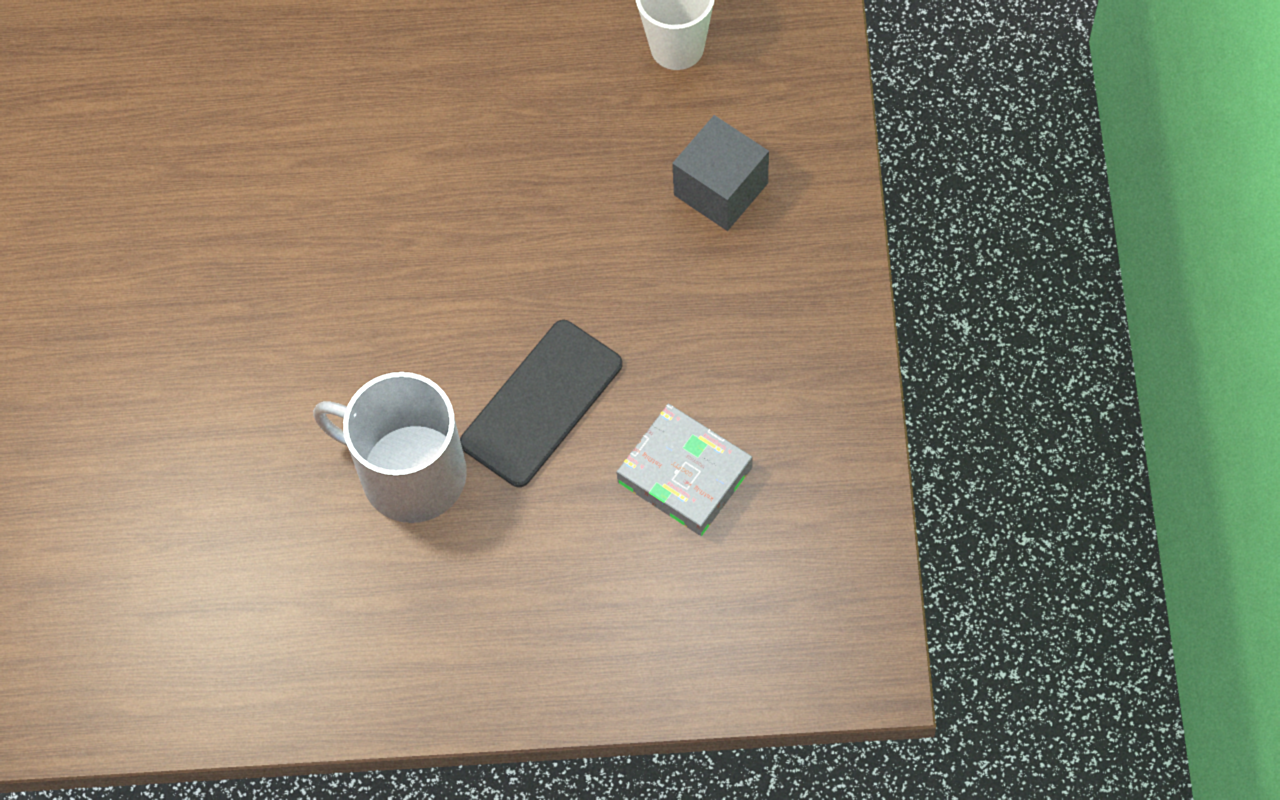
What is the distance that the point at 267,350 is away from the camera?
7.304 ft

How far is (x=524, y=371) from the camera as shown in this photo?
2.201 meters

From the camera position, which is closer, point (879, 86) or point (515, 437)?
point (515, 437)

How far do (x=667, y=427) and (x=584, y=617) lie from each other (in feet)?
0.553

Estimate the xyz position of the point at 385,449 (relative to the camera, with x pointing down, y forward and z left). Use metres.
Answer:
(0.040, 2.183, 0.208)

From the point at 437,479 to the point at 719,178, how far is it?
0.351 metres

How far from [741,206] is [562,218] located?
0.153 metres

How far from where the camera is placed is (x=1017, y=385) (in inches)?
119.46

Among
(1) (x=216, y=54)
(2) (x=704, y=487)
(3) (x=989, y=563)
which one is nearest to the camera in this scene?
(2) (x=704, y=487)

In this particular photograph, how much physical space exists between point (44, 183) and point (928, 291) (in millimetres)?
1158

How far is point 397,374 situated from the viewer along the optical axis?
82.56 inches

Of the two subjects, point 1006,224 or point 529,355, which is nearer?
point 529,355

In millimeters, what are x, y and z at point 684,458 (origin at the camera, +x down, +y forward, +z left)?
(47, 2147, -36)

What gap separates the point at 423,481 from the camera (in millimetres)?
2088

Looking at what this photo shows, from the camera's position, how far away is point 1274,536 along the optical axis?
7.794 ft

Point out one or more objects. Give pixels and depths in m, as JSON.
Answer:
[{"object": "mug", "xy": [401, 440], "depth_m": 2.185}, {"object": "box", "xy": [684, 469], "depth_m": 2.144}]

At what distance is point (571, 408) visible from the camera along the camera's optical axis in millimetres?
2187

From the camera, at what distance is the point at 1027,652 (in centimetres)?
290.8
